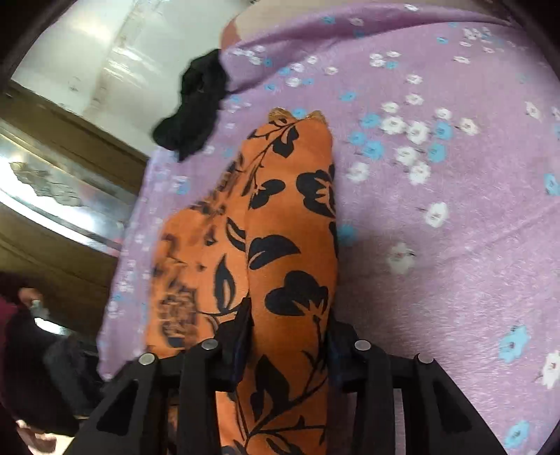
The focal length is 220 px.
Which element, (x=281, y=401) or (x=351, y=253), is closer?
(x=281, y=401)

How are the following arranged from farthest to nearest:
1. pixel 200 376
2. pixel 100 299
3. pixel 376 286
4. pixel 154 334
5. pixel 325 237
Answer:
pixel 100 299 → pixel 154 334 → pixel 376 286 → pixel 325 237 → pixel 200 376

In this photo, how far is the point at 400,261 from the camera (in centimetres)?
12.6

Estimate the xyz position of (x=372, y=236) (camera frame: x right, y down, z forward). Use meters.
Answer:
(0.063, -0.006, 0.143)

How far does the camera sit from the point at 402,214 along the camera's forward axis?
0.135 m

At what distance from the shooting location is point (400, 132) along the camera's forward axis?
0.497 feet

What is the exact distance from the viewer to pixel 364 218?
152 mm

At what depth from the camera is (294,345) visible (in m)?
0.086

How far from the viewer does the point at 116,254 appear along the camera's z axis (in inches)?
31.97

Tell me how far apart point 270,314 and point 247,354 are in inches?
0.90

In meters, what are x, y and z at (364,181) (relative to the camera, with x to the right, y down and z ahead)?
(0.066, -0.052, 0.161)

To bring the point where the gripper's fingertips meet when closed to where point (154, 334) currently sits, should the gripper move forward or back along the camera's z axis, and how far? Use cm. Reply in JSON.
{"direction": "forward", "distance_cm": 5.0}

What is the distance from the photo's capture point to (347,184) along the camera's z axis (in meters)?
0.170

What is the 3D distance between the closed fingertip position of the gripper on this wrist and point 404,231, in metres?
0.094

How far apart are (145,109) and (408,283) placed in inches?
48.07

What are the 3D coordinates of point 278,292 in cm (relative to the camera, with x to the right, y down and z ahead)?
(-0.2, 2.1, 9.4)

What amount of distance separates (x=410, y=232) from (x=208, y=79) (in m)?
0.565

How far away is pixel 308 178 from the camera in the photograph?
0.374ft

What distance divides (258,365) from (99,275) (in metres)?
1.061

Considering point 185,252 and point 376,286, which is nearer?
point 376,286

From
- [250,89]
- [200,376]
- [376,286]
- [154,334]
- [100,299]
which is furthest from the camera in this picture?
[100,299]

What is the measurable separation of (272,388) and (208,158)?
1.256 ft

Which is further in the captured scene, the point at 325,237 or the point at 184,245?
the point at 184,245

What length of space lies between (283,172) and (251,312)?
0.077 metres

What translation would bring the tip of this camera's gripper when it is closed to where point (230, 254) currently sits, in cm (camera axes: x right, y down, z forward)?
(-3.6, -3.0, 1.1)

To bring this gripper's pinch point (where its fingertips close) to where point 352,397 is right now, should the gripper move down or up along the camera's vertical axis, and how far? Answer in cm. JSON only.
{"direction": "down", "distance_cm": 6.2}

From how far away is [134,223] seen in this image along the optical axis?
0.568 m
